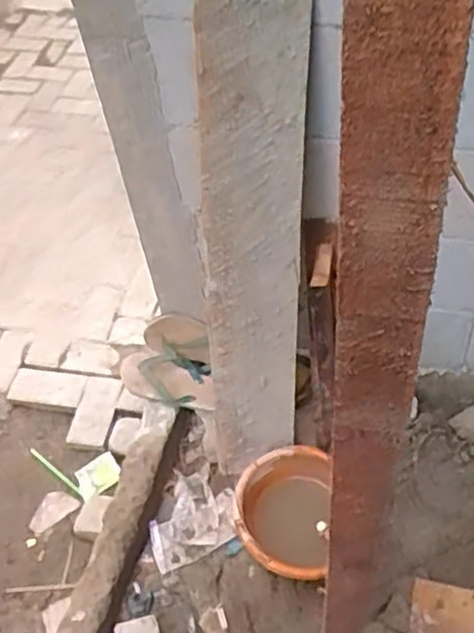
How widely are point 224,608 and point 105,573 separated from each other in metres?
0.25

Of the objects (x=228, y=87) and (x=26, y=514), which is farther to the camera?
(x=26, y=514)

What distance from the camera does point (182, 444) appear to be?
1.67 m

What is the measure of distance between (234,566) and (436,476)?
50.0cm

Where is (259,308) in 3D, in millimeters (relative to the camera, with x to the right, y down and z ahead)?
(43, -15, 1303)

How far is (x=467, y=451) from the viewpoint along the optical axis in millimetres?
1586

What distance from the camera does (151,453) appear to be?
152.5cm

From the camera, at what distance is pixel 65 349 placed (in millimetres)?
2018

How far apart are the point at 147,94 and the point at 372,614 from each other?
41.32 inches

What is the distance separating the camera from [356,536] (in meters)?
0.43

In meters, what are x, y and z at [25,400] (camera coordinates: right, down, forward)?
(-0.582, 0.231, 1.951)

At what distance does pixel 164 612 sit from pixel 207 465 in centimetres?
33.8

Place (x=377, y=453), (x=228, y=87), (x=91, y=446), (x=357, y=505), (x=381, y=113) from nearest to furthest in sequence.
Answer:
(x=381, y=113) < (x=377, y=453) < (x=357, y=505) < (x=228, y=87) < (x=91, y=446)

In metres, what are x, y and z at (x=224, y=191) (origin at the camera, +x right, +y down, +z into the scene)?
(-0.020, -0.210, 1.168)

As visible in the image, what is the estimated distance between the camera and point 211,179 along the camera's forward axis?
3.785ft

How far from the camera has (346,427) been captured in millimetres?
343

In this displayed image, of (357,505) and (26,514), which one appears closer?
(357,505)

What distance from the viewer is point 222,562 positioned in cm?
146.8

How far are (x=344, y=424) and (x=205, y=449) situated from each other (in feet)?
4.41

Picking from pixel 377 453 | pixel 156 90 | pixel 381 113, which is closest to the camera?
pixel 381 113

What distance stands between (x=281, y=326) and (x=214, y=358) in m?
0.16

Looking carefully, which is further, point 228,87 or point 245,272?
point 245,272

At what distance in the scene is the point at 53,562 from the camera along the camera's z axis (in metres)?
1.69
